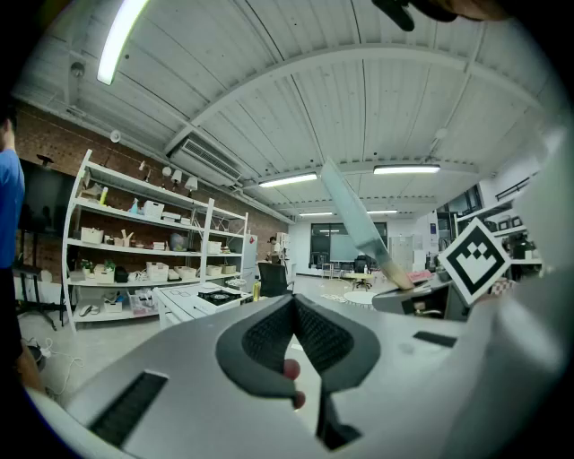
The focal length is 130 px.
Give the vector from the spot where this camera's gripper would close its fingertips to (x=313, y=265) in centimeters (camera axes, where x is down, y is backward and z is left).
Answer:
(162.3, -594.7, -107.3)

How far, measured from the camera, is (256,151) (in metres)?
2.295

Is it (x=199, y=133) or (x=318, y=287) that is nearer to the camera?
(x=199, y=133)

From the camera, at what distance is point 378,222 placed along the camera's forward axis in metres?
5.390

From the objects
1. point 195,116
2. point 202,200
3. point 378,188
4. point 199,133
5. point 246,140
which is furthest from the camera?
point 378,188

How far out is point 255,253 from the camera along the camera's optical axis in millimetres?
3522

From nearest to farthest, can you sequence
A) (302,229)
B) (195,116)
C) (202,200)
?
(195,116) < (202,200) < (302,229)

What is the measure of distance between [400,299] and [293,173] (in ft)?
9.932

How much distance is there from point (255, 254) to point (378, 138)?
362.5 cm

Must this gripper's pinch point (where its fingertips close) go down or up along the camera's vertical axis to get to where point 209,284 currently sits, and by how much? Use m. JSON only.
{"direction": "down", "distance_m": 0.515}

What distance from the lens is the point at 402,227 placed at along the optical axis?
492.7cm

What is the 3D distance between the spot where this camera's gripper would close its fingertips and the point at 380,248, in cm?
14.0

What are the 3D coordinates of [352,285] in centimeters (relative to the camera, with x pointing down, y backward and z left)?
(206.5, -451.7, -230.7)

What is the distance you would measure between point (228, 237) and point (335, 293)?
134.27 inches

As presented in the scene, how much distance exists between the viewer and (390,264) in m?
0.172

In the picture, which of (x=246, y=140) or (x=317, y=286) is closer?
(x=246, y=140)

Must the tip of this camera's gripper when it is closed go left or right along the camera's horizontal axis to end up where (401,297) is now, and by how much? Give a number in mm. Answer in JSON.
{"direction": "right", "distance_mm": 147}

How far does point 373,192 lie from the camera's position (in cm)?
347.9

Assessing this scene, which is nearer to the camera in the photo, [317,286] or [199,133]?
[199,133]

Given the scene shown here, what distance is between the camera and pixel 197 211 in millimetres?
2559

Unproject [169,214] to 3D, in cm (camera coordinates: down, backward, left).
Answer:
(-20.7, -155.2, 170.9)

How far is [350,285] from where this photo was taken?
4586mm

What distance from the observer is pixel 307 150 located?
2.208 m

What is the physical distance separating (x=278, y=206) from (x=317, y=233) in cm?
235.5

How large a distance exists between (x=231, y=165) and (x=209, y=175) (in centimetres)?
52.6

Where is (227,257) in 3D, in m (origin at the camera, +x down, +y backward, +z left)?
(0.720, -3.218, 1.574)

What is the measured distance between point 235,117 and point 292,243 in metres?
5.504
